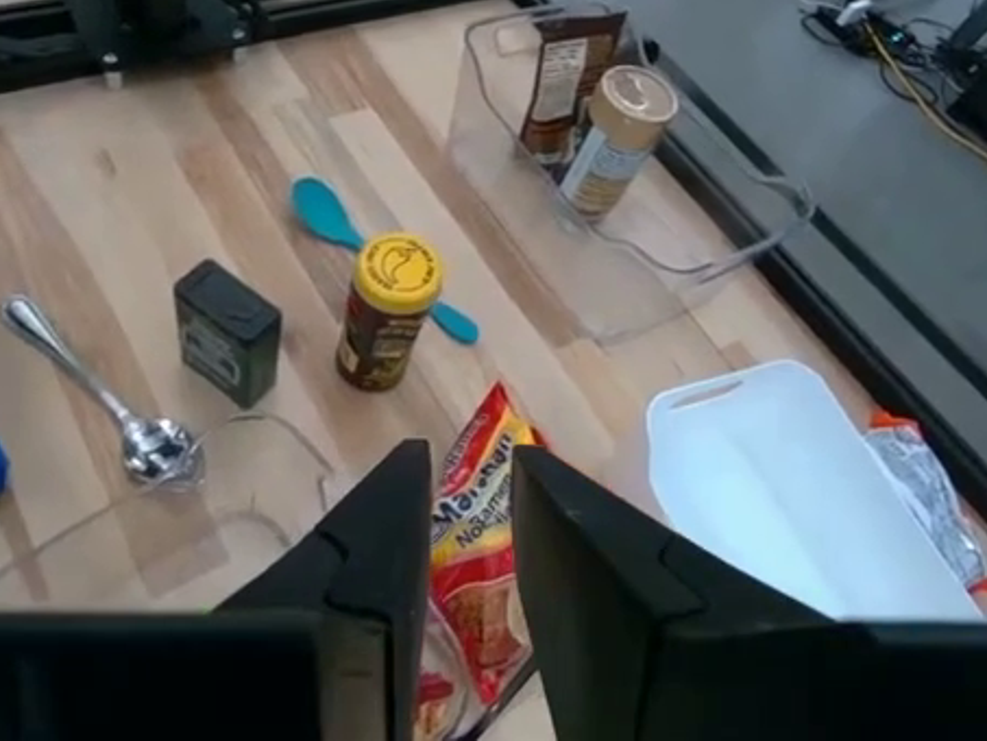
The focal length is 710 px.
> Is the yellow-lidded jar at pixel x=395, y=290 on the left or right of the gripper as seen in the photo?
Left for the yellow-lidded jar at pixel x=395, y=290.
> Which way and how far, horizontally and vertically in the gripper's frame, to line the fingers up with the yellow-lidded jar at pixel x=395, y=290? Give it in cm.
You'd move 1.8 cm left and 4.8 cm down.
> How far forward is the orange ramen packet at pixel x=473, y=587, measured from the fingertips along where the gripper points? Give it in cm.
Around 21.3 cm forward.
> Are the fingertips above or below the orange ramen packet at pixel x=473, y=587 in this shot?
The fingertips appear above the orange ramen packet at pixel x=473, y=587 in the shot.
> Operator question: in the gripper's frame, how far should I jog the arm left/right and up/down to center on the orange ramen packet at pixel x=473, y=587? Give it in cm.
It's 2.4 cm right and 19.4 cm down.
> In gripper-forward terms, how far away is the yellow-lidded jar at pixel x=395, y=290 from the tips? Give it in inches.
10.9 in from the fingertips.
